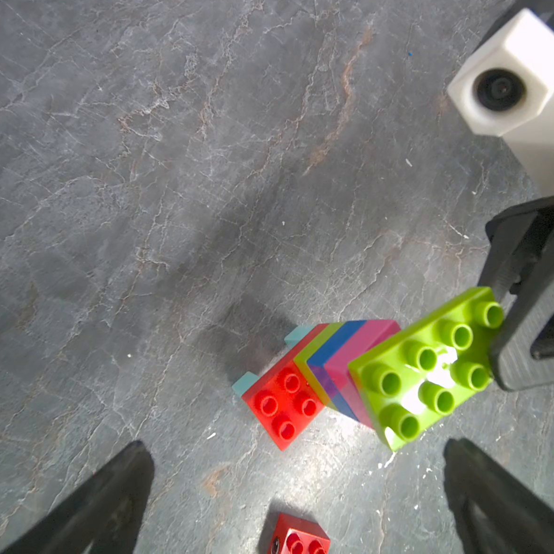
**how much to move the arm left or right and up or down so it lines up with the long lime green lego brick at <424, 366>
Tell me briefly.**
Approximately 0.046 m right and 0.008 m up.

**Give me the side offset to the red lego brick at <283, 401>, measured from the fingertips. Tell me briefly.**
My estimate is 0.008 m left.

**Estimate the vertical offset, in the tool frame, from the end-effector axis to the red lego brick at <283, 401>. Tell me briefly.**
Move the gripper 0.046 m down.

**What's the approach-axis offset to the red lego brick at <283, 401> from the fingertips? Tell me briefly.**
Still 0.060 m.

